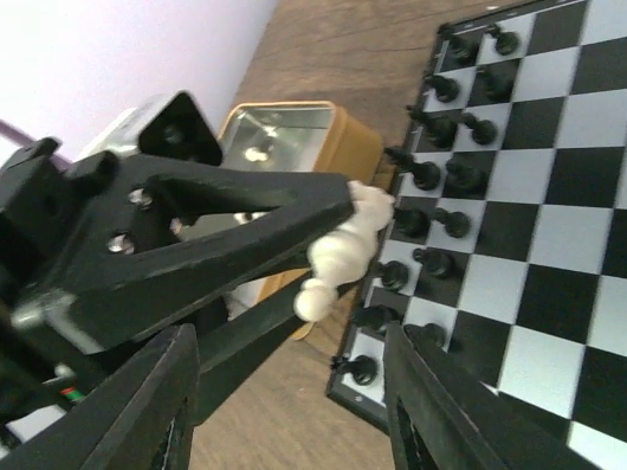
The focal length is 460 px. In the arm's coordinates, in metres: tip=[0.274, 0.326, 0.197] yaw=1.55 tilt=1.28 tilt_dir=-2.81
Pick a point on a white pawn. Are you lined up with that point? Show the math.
White pawn: pixel (341, 253)
Where the gripper would land if lowered straight down: (610, 450)
Offset right in the picture ≈ 0.001 m
Offset up in the picture ≈ 0.030 m
Picture right, in the arm's axes = (cos(yaw), sin(yaw)) = (cos(1.55), sin(1.55)) = (0.021, 1.000)
Picture up, in the arm's axes = (-sin(yaw), cos(yaw)) = (-1.000, 0.021)
Move = offset right × picture right + offset up × picture up = 0.001 × (0.021, 1.000) + 0.030 × (-1.000, 0.021) = (-0.030, 0.002) m
New position = tip + move = (0.274, 0.326) + (-0.030, 0.002) = (0.244, 0.328) m
Distance to move = √((-0.030)² + 0.002²) = 0.030 m
Lined up (within 0.02 m)? 0.030 ≥ 0.02, so no
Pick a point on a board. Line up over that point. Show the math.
Board: pixel (549, 313)
Where the gripper would land if lowered straight down: (610, 450)
Offset right in the picture ≈ -0.002 m
Offset up in the picture ≈ 0.056 m
Picture right, in the arm's axes = (cos(yaw), sin(yaw)) = (cos(1.55), sin(1.55)) = (0.021, 1.000)
Picture up, in the arm's axes = (-sin(yaw), cos(yaw)) = (-1.000, 0.021)
Move = offset right × picture right + offset up × picture up = -0.002 × (0.021, 1.000) + 0.056 × (-1.000, 0.021) = (-0.056, -0.001) m
New position = tip + move = (0.274, 0.326) + (-0.056, -0.001) = (0.218, 0.325) m
Distance to move = √((-0.056)² + (-0.001)²) = 0.056 m
Lined up before moving (within 0.02 m)? 0.056 ≥ 0.02, so no
